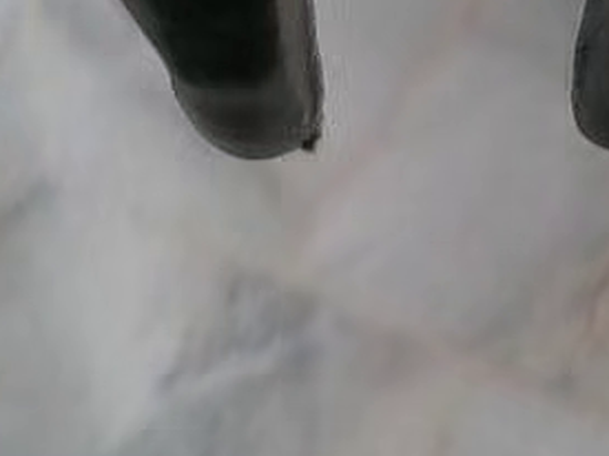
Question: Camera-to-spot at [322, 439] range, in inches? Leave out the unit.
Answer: 26.3

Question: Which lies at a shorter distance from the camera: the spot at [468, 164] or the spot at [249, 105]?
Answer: spot at [249, 105]

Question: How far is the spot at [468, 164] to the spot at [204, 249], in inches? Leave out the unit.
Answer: 7.8

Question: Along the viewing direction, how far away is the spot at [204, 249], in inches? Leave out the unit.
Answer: 25.4

